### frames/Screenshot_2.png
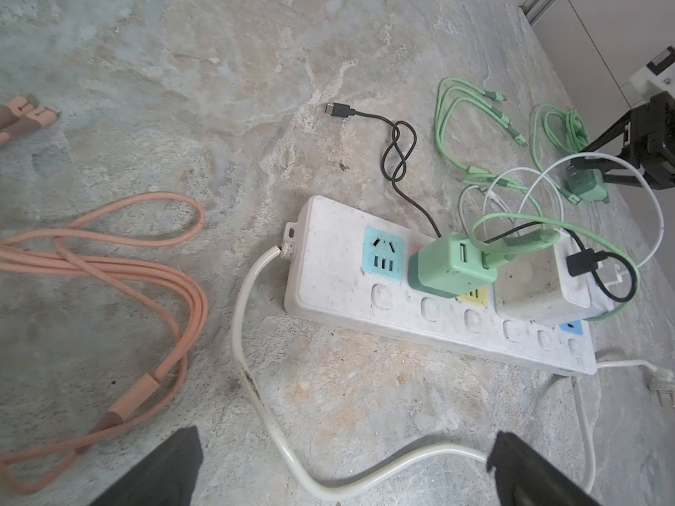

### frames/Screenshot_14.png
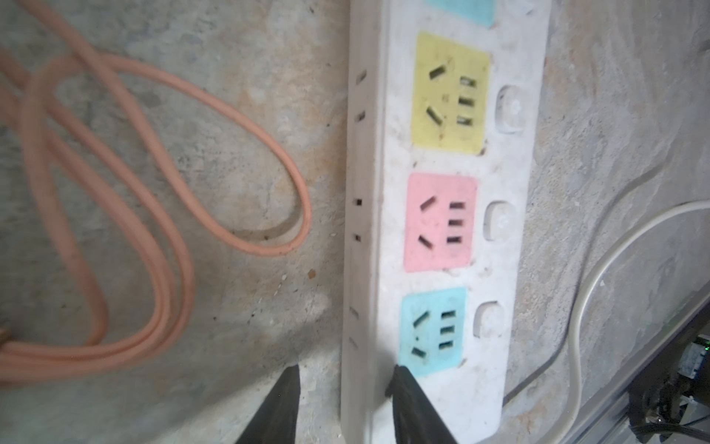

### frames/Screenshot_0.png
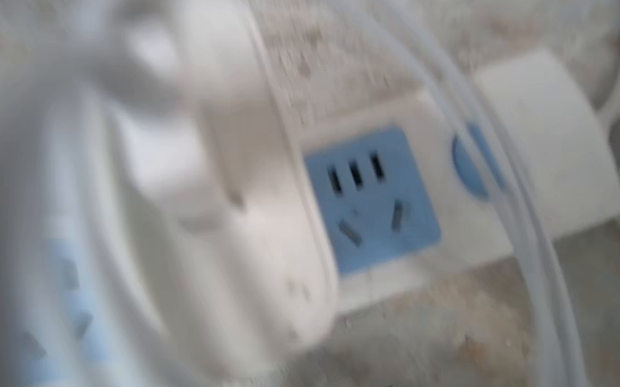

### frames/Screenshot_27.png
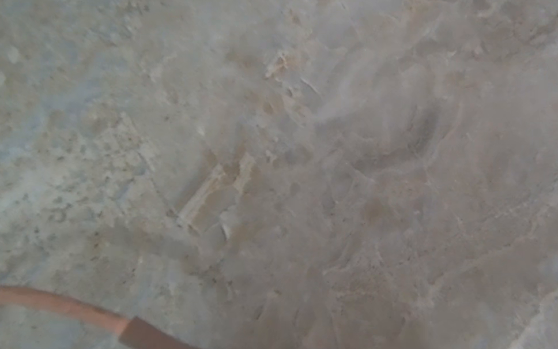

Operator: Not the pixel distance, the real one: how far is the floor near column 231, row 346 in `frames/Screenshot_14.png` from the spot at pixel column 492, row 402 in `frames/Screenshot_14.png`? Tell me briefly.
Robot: It comes to 0.127 m.
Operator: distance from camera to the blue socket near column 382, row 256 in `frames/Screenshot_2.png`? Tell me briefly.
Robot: Approximately 0.231 m.
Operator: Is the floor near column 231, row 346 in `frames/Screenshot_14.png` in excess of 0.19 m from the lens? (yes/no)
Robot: No
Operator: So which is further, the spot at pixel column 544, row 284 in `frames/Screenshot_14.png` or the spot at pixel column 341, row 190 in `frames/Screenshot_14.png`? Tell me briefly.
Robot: Looks like the spot at pixel column 544, row 284 in `frames/Screenshot_14.png`.
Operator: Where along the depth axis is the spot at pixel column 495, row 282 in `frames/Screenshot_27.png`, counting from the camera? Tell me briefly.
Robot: Roughly 0.111 m.
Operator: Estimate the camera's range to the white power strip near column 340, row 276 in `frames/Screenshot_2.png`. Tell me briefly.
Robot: Depth: 0.210 m.
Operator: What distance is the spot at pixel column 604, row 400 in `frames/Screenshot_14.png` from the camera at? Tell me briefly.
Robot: Close to 0.232 m.
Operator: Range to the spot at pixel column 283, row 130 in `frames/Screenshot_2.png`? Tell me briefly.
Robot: 0.270 m, roughly.
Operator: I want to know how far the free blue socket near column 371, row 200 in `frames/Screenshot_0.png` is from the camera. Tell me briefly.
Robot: 0.104 m.
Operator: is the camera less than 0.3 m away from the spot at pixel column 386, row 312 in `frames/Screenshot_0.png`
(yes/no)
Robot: Yes
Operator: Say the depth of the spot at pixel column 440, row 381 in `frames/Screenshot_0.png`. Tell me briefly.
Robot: About 0.118 m.
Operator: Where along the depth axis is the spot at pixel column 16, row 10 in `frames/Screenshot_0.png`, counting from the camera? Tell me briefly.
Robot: 0.159 m.
